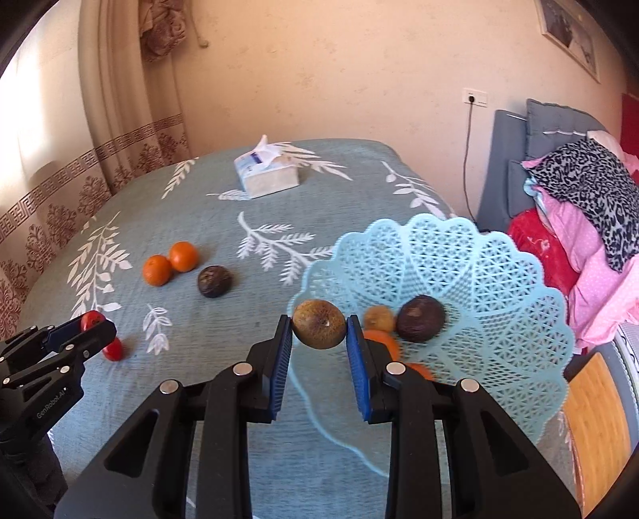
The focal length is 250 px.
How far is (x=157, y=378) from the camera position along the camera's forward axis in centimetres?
17.0

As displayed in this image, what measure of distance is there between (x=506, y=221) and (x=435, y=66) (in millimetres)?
940

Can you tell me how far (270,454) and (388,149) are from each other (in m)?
0.59

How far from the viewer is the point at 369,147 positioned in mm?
513

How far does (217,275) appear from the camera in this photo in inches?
9.43

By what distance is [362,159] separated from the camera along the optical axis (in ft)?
1.59

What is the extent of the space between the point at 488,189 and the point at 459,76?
706mm

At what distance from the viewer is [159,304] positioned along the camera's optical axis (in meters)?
0.24

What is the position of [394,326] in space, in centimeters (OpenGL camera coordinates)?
(6.1, -5.0, -18.1)

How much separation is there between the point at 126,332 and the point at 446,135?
1475 mm

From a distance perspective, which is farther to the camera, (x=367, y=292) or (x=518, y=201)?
(x=518, y=201)

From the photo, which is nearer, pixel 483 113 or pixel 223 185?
pixel 223 185

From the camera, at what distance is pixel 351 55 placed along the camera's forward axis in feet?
2.70

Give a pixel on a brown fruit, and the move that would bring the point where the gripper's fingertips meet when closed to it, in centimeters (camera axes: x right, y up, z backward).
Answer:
[318, 324], offset (0.0, 0.8, 1.8)

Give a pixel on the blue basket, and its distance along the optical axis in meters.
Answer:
(499,272), 0.180 meters

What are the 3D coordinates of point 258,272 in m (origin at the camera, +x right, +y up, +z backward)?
(-0.064, -0.011, -0.266)

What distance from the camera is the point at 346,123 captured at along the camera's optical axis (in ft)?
3.42

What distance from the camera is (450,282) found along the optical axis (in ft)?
0.69

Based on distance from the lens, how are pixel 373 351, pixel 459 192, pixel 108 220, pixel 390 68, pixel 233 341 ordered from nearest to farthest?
pixel 373 351, pixel 233 341, pixel 108 220, pixel 390 68, pixel 459 192
